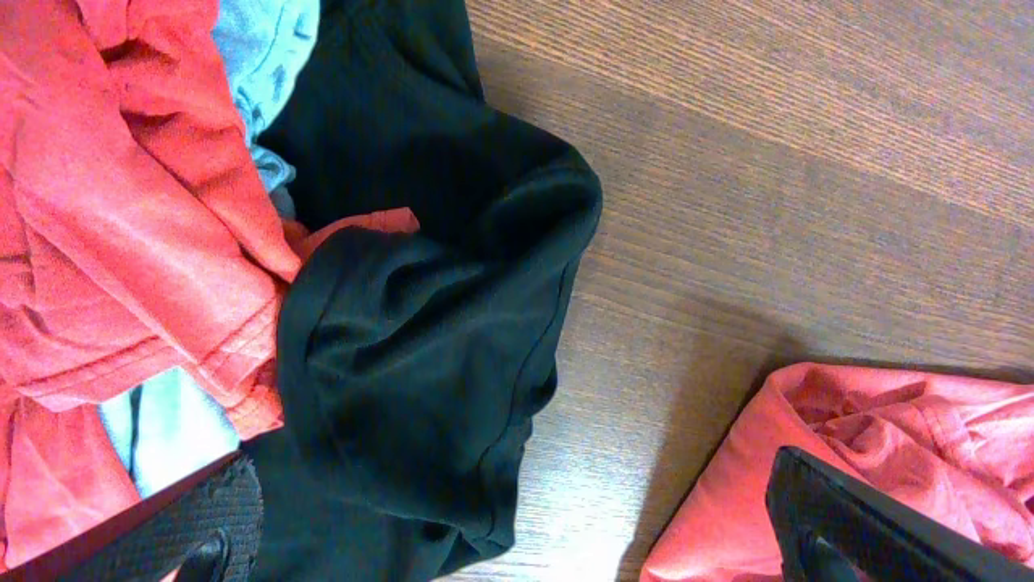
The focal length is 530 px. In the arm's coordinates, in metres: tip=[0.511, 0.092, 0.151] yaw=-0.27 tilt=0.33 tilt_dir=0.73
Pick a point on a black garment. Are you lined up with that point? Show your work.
Black garment: pixel (420, 291)
Spot straight below the gripper: (463, 330)
Gap right in the picture ≈ -0.015 m
Gap up in the picture ≈ 0.017 m
Picture right, in the arm's axes = (cos(yaw), sin(yaw)) = (cos(-0.27), sin(-0.27)) = (0.964, -0.267)
Picture up, in the arm's axes = (-sin(yaw), cos(yaw)) = (0.267, 0.964)
Move = gap right * picture right + gap up * picture up = -0.015 * (0.964, -0.267) + 0.017 * (0.267, 0.964) = (-0.010, 0.020) m
Goal = tip + move = (0.511, 0.092) + (-0.010, 0.020) = (0.501, 0.112) m
Distance to move = sqrt((-0.010)^2 + 0.020^2) = 0.022 m
Lined up (within 0.02 m)? 0.022 >= 0.02, so no
